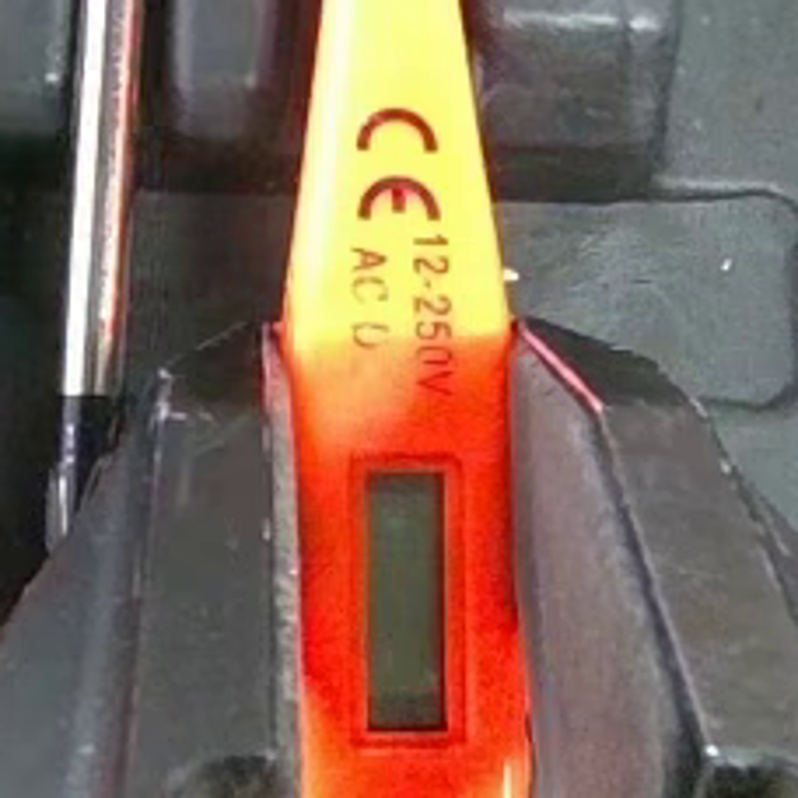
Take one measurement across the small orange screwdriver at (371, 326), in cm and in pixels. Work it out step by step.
Physical span ≈ 1.5 cm
Opposite edges: (281, 328), (508, 325)
Span in the image = √((508 − 281)² + (328 − 325)²) = 227 px
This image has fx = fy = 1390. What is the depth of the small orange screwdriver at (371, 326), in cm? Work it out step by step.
Distance from the camera = focal length × physical span ÷ span in the image = 1390 × 1.5 ÷ 227 = 9.2 cm
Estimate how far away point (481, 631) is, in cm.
9.0
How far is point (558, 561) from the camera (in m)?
0.080
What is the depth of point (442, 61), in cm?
9.8
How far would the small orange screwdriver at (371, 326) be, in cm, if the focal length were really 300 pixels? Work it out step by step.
Distance from the camera = focal length × physical span ÷ span in the image = 300 × 1.5 ÷ 227 = 2.0 cm
